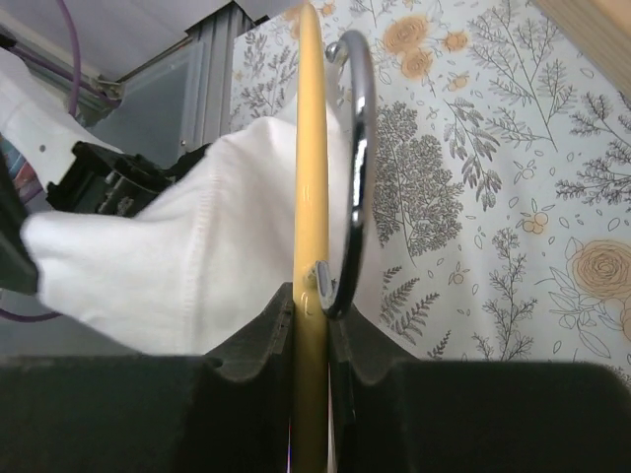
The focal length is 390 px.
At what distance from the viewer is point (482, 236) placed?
0.293 meters

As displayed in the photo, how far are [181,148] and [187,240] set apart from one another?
1.287 ft

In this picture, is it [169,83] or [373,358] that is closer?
[373,358]

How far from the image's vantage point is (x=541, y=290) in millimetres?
264

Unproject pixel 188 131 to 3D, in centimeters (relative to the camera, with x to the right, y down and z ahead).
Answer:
(-17.1, -14.7, 52.0)

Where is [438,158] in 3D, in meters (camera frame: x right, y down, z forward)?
(0.104, -0.070, 0.329)

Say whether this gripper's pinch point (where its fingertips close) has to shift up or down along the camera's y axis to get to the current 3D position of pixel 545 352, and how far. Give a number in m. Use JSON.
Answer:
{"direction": "down", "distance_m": 0.054}

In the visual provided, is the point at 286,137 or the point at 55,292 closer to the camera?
the point at 55,292

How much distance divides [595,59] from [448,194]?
5.51 inches

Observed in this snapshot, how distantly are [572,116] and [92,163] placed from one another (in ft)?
1.283

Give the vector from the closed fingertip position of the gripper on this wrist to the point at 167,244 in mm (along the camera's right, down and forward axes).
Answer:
(-61, -17, 14)

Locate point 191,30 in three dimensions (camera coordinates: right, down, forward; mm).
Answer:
(-192, -326, 593)

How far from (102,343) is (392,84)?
0.461 m

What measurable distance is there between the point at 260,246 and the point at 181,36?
0.550m

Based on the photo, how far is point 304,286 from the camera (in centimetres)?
12.1

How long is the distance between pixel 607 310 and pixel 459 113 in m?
0.187

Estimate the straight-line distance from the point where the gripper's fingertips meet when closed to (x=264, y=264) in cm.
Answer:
3.9

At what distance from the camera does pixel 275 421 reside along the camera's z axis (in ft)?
0.230

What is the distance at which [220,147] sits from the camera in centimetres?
20.0

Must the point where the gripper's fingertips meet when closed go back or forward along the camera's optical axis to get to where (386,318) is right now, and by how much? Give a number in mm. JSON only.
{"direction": "forward", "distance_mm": 162}

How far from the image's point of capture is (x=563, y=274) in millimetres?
260

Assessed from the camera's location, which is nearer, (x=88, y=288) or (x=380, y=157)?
(x=88, y=288)

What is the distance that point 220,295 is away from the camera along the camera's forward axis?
168mm

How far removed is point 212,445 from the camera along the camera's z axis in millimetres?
42

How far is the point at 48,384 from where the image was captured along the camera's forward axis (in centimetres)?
3.3

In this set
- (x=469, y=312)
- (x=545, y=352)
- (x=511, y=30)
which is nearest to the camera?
(x=545, y=352)

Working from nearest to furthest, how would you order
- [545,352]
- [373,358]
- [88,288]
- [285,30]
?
[373,358] < [88,288] < [545,352] < [285,30]
